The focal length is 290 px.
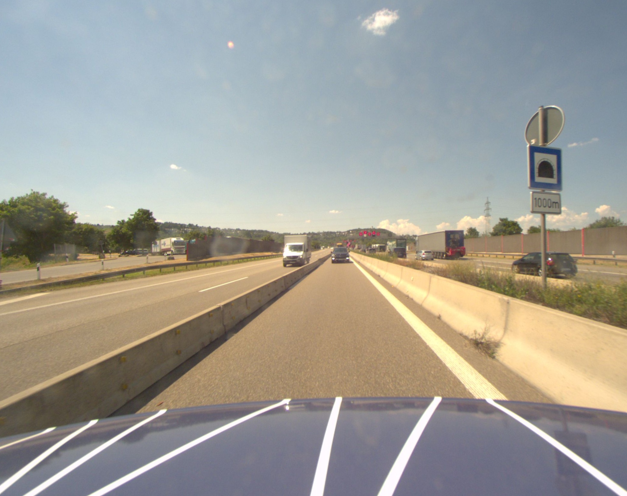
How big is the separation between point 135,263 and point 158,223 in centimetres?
2684

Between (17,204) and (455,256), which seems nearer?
(455,256)

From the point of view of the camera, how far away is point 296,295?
10.8 meters

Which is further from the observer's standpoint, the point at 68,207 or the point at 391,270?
the point at 68,207

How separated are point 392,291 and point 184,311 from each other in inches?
271

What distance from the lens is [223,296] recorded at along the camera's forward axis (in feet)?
37.4

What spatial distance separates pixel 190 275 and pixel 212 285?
332 inches

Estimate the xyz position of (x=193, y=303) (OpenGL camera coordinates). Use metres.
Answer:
(-3.85, -1.84, -10.00)

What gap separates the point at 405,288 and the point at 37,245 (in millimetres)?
47528

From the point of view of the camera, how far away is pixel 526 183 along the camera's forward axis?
16.8 ft

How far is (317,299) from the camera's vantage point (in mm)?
9784

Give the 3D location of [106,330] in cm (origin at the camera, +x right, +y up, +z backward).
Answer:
(-463, -187, -710)

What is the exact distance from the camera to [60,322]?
27.0ft

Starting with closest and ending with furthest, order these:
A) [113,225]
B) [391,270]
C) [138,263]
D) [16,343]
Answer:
[16,343]
[391,270]
[138,263]
[113,225]

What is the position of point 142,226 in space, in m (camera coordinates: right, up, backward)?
(-30.84, 3.81, -57.01)

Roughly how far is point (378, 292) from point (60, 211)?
1806 inches

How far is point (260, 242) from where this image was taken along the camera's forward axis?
78741mm

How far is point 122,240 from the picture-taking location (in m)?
66.0

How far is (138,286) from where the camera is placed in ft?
54.2

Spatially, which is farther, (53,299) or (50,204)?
(50,204)

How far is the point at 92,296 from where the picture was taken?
12987mm

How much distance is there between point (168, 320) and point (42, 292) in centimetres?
1091

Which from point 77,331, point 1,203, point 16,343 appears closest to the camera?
point 16,343
